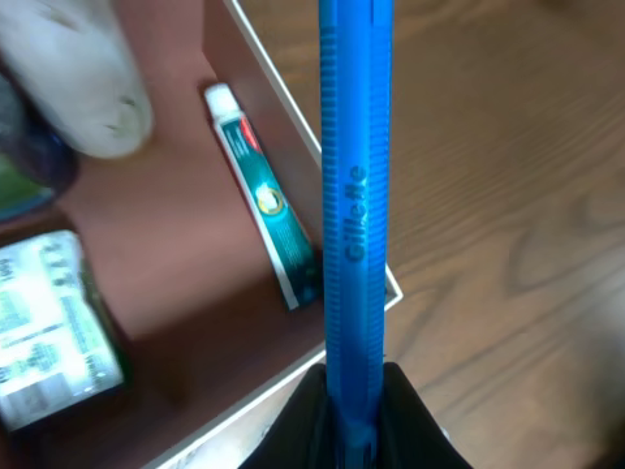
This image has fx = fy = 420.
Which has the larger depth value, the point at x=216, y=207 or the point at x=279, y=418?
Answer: point at x=216, y=207
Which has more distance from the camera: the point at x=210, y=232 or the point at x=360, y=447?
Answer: point at x=210, y=232
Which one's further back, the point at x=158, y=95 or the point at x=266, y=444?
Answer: point at x=158, y=95
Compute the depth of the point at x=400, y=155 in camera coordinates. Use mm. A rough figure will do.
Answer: 313
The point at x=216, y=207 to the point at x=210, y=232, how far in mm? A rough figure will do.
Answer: 16
